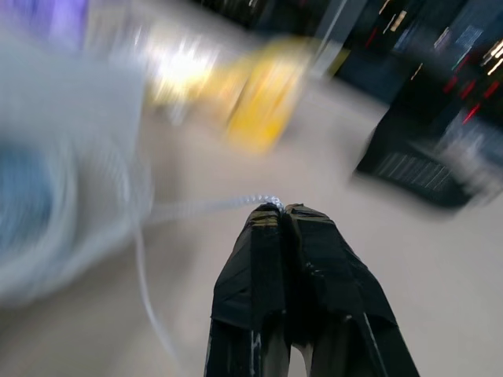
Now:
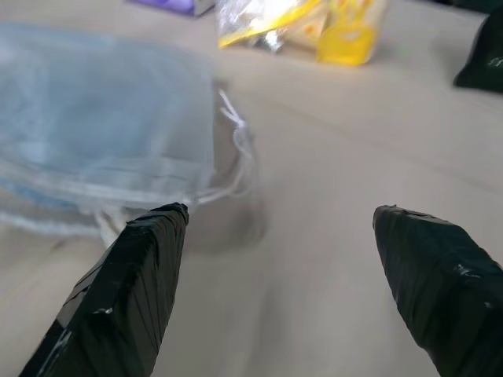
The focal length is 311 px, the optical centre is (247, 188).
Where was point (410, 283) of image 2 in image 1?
on the gripper
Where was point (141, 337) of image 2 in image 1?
on the gripper
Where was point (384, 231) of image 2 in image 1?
on the gripper
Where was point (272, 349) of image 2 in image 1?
out of view
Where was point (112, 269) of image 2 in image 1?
on the gripper
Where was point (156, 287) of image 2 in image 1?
on the gripper
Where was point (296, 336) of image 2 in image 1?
out of view
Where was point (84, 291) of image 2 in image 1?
on the gripper
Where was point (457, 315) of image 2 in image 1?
on the gripper
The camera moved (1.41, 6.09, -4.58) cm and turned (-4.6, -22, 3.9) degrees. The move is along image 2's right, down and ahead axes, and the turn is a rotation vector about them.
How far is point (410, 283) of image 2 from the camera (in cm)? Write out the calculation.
Match in image 1: it moves with the camera, so can't triangulate
Depth ≈ 7.5 cm
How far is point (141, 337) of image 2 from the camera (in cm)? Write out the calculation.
Match in image 1: it moves with the camera, so can't triangulate
Depth ≈ 6.3 cm
